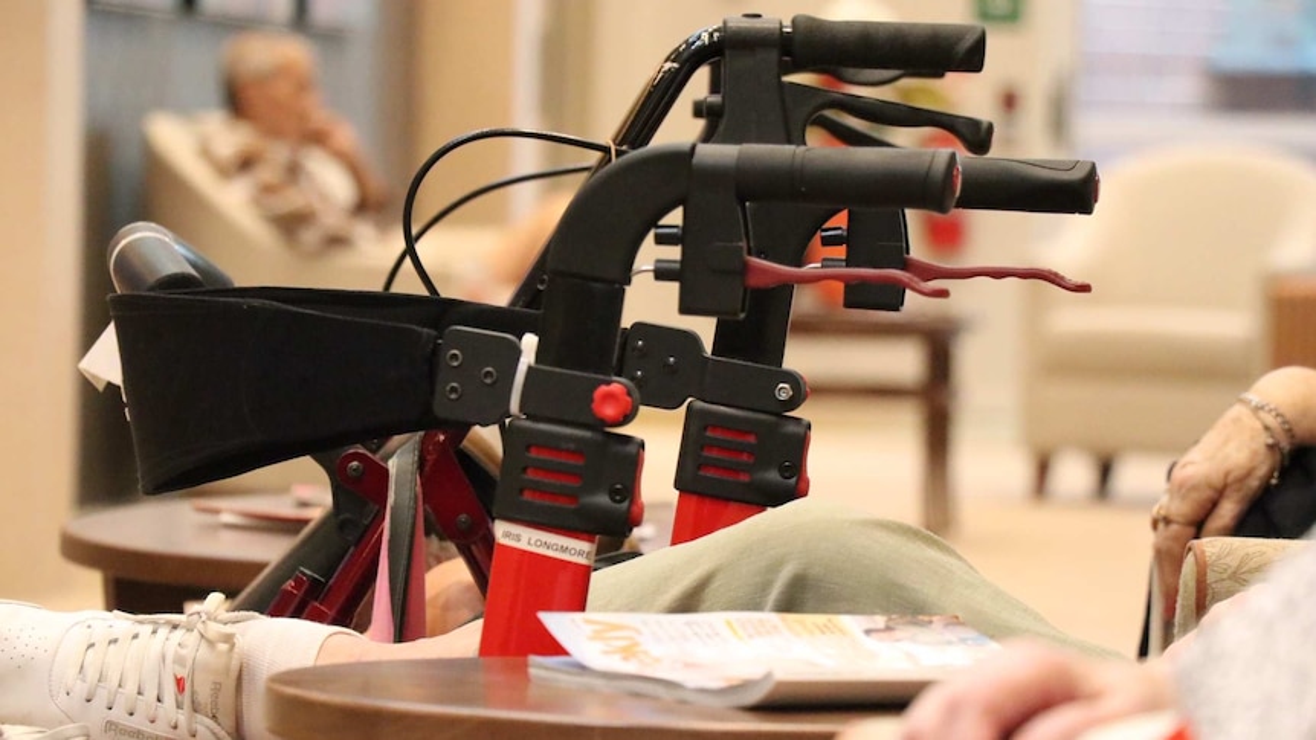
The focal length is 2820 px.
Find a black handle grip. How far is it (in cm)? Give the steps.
Location: (849, 176)
Edge pixels: (736, 173), (957, 180)
Apparent size = sqrt((957 - 736)^2 + (180 - 173)^2) = 221 px
Physical size: about 11.3 cm
Depth = focal length * physical size / apparent size = 2820 * 11.3 / 221 = 144.2 cm
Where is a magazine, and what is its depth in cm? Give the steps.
Location: (759, 658)
Edge pixels: (530, 658), (997, 649)
Apparent size = sqrt((997 - 530)^2 + (658 - 649)^2) = 467 px
Physical size: about 23.4 cm
Depth = focal length * physical size / apparent size = 2820 * 23.4 / 467 = 141.3 cm
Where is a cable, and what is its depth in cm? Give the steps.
Location: (457, 145)
Edge pixels: (402, 228), (577, 136)
Apparent size = sqrt((577 - 402)^2 + (228 - 136)^2) = 198 px
Physical size: about 12.8 cm
Depth = focal length * physical size / apparent size = 2820 * 12.8 / 198 = 182.3 cm
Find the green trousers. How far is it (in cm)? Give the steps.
Location: (823, 575)
Edge pixels: (599, 571), (1112, 653)
Apparent size = sqrt((1112 - 599)^2 + (653 - 571)^2) = 520 px
Physical size: about 29.4 cm
Depth = focal length * physical size / apparent size = 2820 * 29.4 / 520 = 159.4 cm
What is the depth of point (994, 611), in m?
1.601
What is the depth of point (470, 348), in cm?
153.8
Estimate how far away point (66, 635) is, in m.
1.702
